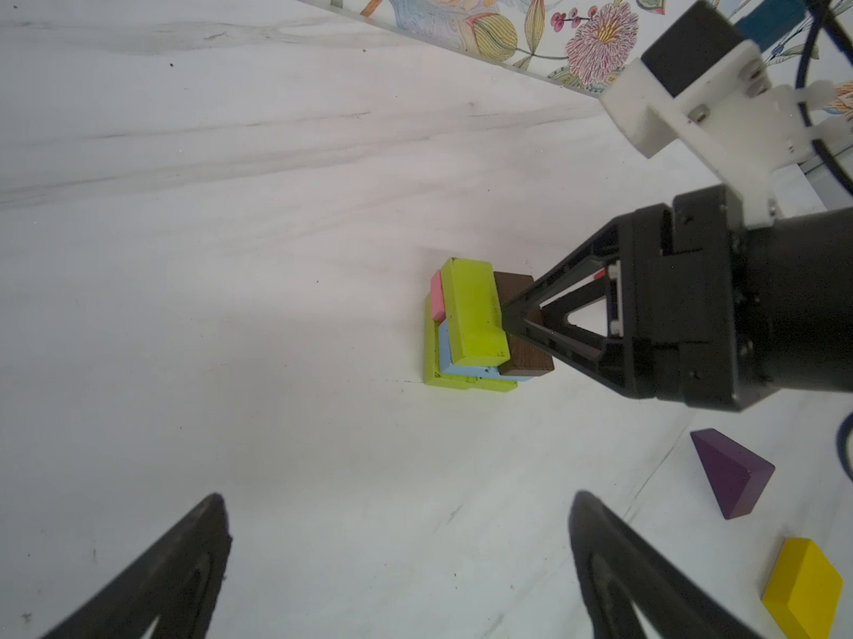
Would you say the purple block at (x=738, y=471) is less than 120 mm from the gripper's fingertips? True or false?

False

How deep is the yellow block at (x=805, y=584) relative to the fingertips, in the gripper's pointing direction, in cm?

7.5 cm

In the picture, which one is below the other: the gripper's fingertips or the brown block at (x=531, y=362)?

The gripper's fingertips

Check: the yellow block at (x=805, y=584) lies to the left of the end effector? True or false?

False

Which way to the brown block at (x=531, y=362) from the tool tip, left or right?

Right

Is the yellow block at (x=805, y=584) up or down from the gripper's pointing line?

Down

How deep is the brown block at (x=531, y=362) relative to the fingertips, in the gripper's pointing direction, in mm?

110 mm

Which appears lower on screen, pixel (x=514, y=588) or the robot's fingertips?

Pixel (x=514, y=588)

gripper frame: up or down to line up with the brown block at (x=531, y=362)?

Down

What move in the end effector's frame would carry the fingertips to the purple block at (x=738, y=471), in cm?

Right 24.1 cm, then down 12.1 cm, then forward 11.5 cm

